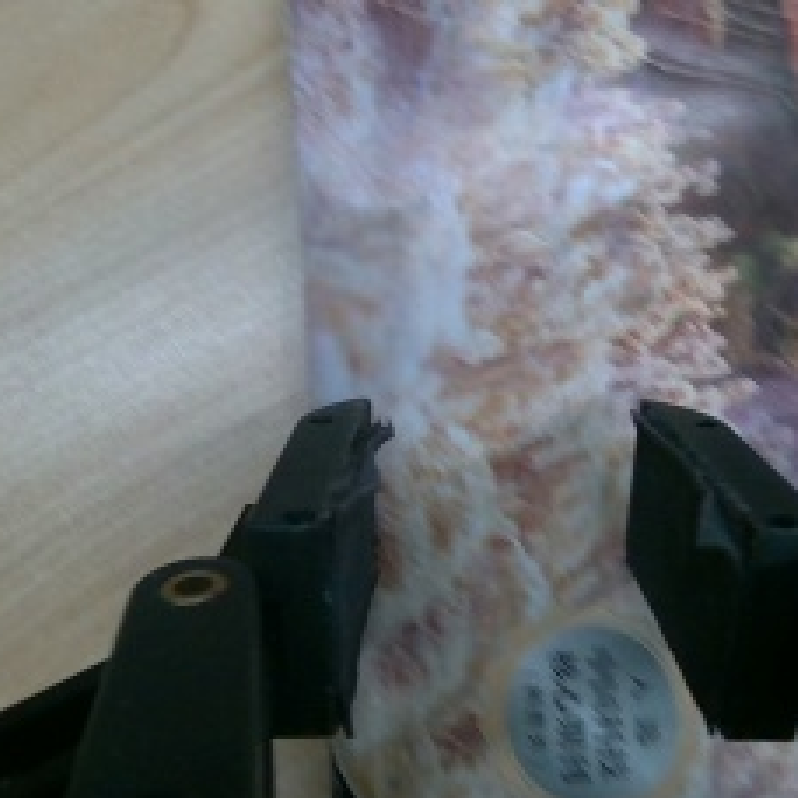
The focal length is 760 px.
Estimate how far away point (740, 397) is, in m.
0.10
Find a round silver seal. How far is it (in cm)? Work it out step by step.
Position in the image: (593, 701)
Opposite edges: (509, 715), (677, 715)
Size in the image = 677 - 509 = 168 px
Real size ≈ 2.1 cm
Distance from the camera = focal length * real size / size in the image = 760 * 2.1 / 168 = 9.5 cm
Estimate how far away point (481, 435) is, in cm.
10.3
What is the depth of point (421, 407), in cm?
11.5
